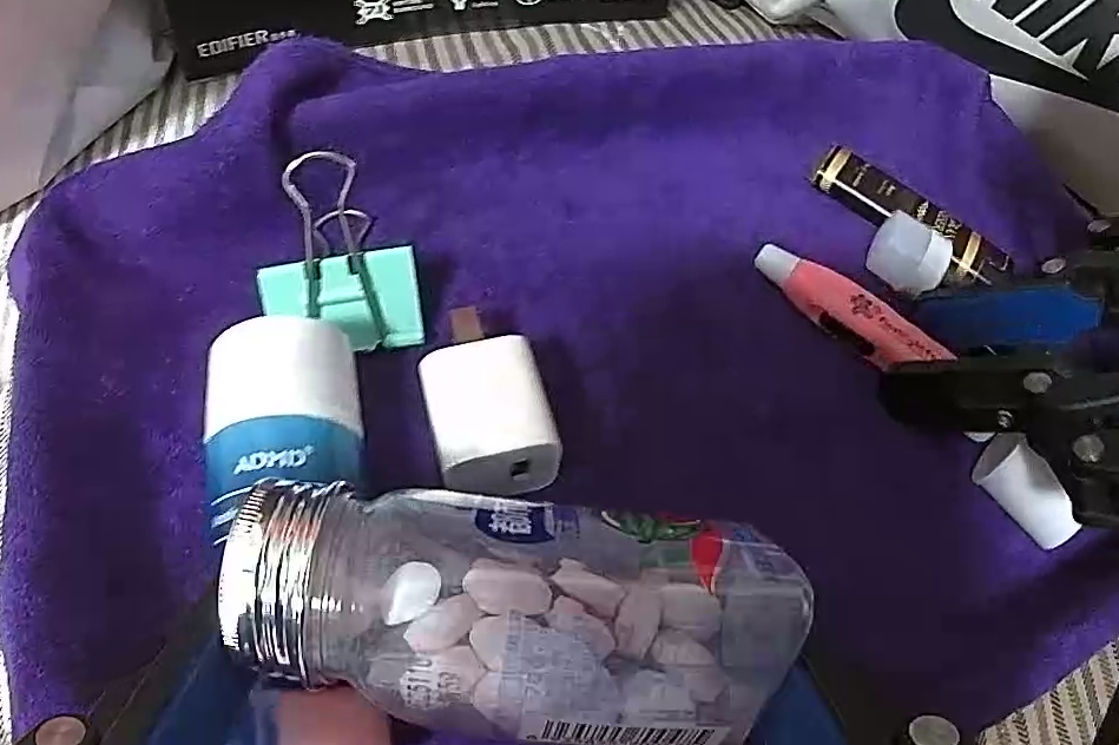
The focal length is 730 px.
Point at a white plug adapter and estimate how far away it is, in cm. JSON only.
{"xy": [491, 415], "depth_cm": 15.6}
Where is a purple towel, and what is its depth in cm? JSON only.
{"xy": [626, 144], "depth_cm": 22.6}
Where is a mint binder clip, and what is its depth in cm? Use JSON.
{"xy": [343, 291], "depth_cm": 18.5}
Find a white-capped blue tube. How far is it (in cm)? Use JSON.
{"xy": [284, 409], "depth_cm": 14.8}
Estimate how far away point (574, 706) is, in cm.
9.2
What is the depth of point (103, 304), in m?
0.184
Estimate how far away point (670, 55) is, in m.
0.212
